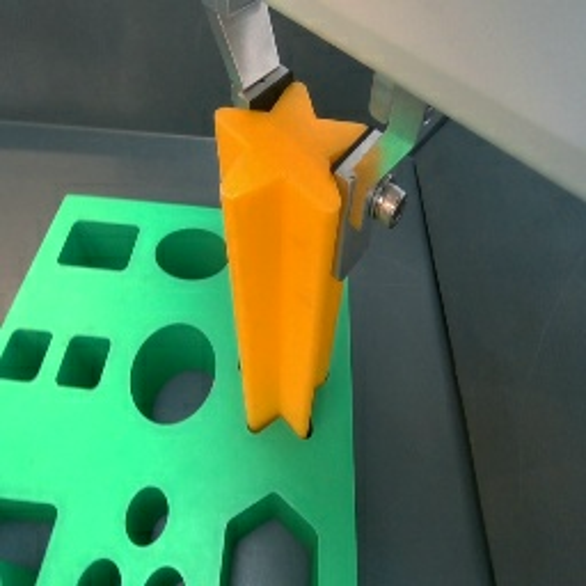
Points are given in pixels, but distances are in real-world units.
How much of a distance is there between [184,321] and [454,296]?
22.9cm

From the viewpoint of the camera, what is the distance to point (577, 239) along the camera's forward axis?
24.8cm

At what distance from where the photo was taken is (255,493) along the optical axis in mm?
193

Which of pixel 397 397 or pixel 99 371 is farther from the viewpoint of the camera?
pixel 397 397

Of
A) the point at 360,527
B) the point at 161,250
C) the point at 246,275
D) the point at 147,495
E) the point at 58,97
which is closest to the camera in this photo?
the point at 246,275

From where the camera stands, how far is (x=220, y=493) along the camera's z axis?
19.2 cm

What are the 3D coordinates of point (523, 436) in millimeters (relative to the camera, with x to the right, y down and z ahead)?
(159, 72, 238)

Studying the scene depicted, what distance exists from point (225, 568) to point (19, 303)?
0.620 feet

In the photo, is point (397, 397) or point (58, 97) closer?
point (397, 397)

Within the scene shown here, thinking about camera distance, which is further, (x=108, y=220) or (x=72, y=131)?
(x=72, y=131)

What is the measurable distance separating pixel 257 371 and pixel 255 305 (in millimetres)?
37

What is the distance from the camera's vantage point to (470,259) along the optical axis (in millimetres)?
310

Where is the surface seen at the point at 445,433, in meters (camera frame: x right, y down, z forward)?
(0.120, 0.080, 0.269)

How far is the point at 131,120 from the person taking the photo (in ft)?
1.323

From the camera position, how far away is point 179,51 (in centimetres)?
36.1

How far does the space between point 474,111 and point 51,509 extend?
0.773ft

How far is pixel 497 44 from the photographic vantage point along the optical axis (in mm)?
64

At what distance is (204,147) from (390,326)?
9.97 inches

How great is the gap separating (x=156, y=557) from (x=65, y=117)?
0.384 metres

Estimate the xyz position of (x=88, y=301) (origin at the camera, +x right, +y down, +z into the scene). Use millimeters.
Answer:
(-136, 4, 243)

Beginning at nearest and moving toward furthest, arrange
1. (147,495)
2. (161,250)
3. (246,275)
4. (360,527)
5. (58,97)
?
(246,275)
(147,495)
(360,527)
(161,250)
(58,97)

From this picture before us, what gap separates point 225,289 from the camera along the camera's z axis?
254 millimetres

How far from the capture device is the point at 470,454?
0.865ft
